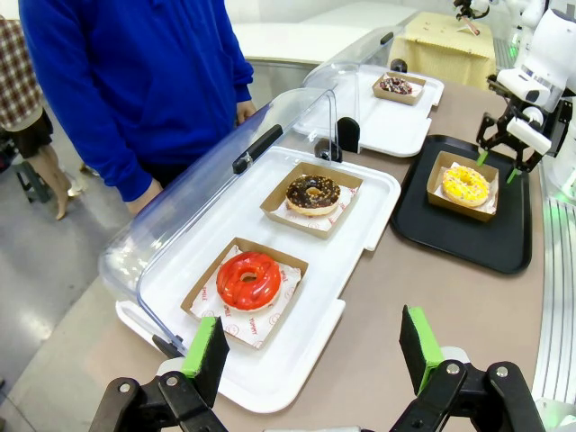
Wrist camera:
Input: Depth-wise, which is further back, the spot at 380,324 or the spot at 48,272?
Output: the spot at 48,272
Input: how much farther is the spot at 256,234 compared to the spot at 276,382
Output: 6.6 inches
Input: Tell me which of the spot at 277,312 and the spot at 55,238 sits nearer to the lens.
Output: the spot at 277,312
